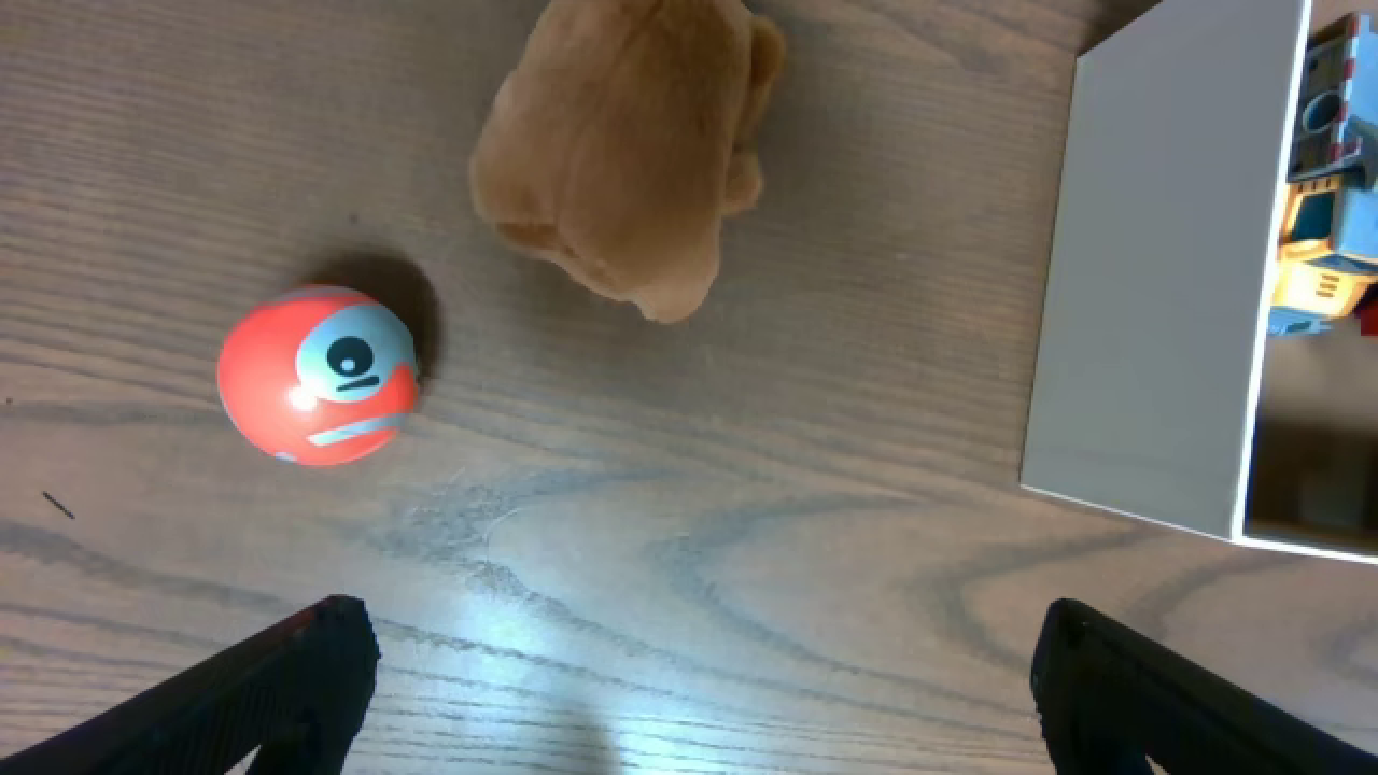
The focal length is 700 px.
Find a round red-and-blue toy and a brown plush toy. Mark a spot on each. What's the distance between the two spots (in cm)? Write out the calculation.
Round red-and-blue toy: at (317, 354), depth ≈ 20.6 cm
Brown plush toy: at (614, 164), depth ≈ 20.0 cm
Difference in the image plane ≈ 10.4 cm
Depth difference = 20.6 - 20.0 = 0.6 cm
Distance = sqrt(difference in the image plane^2 + depth difference^2) = sqrt(10.4^2 + 0.6^2) = 10.4 cm
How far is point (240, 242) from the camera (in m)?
0.255
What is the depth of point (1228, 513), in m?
0.195
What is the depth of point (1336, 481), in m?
0.318
